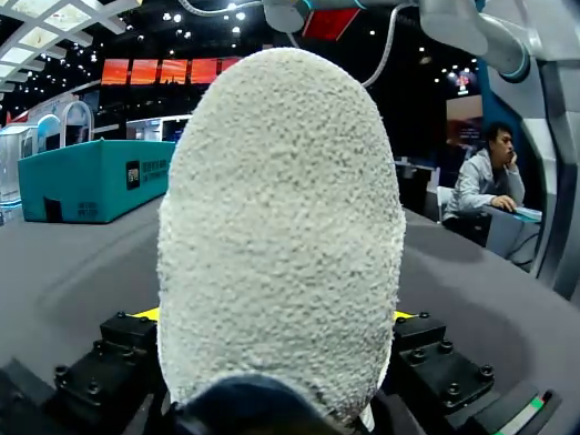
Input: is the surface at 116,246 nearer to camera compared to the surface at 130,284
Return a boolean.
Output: false
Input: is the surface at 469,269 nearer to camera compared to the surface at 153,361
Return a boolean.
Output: false
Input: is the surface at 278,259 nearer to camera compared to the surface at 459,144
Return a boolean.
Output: true
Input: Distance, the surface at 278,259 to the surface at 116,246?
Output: about 28 cm
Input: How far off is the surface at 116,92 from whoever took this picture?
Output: about 383 cm
